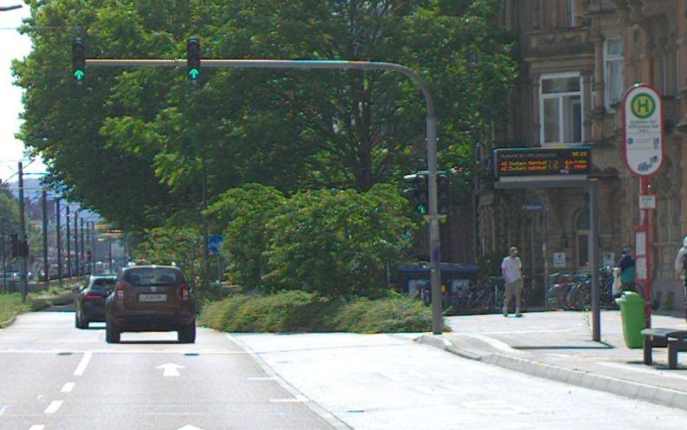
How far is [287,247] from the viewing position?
78.4 m

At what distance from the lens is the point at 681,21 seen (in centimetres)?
7845

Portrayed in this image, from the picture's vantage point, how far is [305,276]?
77.7 metres

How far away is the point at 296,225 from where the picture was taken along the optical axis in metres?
76.9

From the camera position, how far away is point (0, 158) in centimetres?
7976
